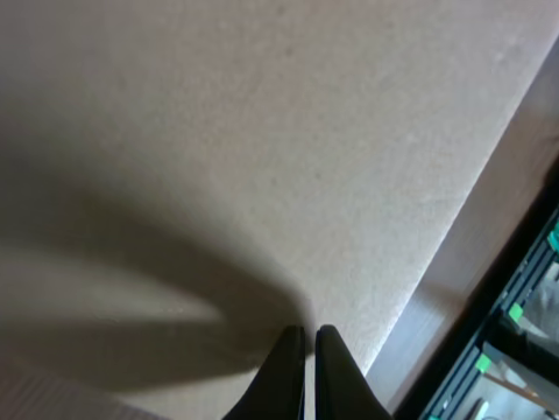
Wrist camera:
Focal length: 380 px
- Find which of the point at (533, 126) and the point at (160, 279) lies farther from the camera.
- The point at (533, 126)
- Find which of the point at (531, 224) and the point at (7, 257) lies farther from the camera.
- The point at (531, 224)
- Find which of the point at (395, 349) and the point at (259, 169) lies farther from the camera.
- The point at (395, 349)
